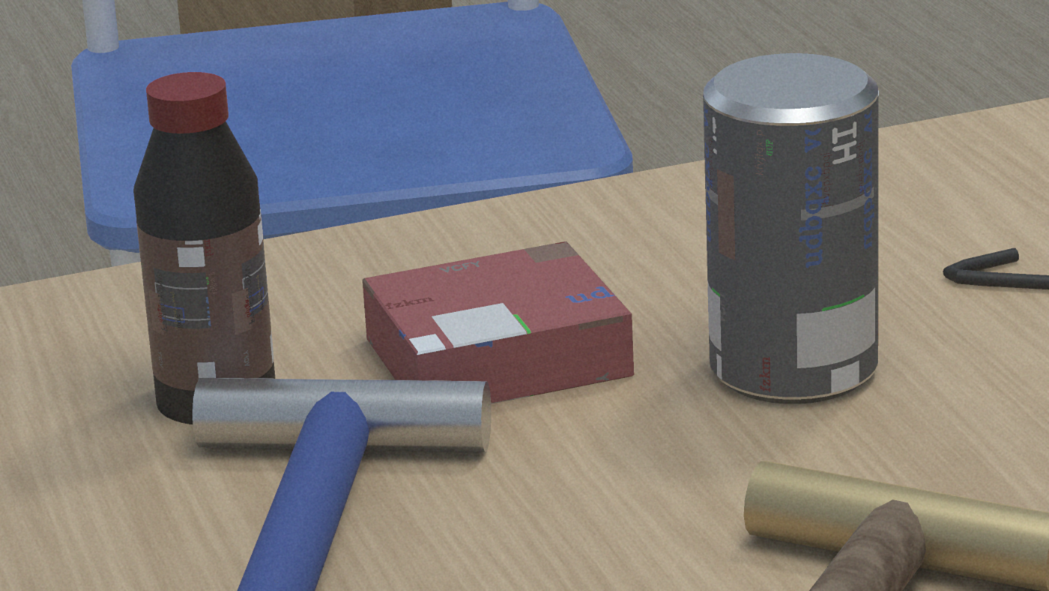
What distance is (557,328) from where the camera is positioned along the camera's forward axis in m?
1.216

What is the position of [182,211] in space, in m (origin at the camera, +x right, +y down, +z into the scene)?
(-0.128, -0.031, 1.177)

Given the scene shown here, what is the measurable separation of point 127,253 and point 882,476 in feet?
4.529

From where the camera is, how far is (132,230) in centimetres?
244.4

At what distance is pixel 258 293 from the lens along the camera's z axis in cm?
120.6

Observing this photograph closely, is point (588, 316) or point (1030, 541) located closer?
point (1030, 541)

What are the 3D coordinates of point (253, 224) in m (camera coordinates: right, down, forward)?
(-0.103, -0.027, 1.195)

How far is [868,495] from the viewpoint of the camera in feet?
3.568

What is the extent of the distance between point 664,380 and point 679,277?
0.097 m

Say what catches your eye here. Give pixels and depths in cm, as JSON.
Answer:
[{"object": "box", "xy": [501, 322], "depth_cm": 122.0}, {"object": "bottle", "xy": [199, 244], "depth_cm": 118.3}]

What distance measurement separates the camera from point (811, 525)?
1.093m

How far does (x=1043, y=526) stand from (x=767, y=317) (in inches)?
6.63

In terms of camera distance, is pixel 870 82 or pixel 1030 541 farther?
pixel 870 82

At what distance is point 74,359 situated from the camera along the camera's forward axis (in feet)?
4.179

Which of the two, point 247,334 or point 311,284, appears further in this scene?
point 311,284

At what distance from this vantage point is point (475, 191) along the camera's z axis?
2.476 meters

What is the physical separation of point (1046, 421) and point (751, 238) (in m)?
0.132

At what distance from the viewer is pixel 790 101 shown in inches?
45.81
